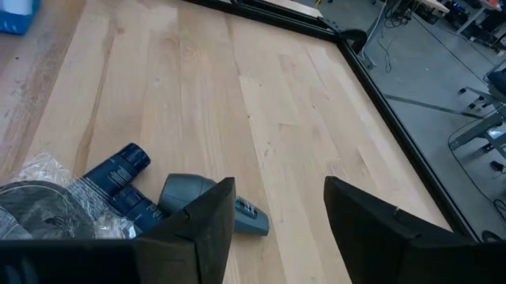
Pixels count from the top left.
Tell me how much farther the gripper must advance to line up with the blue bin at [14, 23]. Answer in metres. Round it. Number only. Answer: 0.23
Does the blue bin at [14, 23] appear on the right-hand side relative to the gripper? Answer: No.
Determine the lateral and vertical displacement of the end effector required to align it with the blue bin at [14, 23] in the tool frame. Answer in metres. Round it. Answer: left 0.29 and up 0.08
